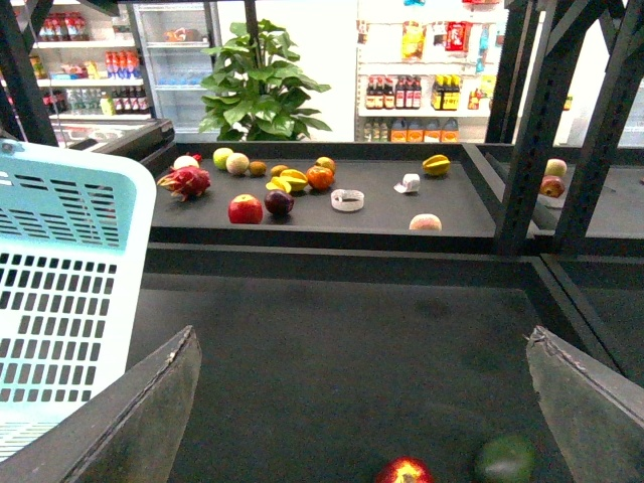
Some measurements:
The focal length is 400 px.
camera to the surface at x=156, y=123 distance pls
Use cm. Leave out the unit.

153.9

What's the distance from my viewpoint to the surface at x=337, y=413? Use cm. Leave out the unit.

59.4

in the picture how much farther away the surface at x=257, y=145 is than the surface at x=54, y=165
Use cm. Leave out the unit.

114.9

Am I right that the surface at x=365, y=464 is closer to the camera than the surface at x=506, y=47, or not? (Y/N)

Y.

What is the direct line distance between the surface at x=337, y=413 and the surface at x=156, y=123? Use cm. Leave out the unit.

136.3

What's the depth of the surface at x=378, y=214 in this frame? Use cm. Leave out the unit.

111.3

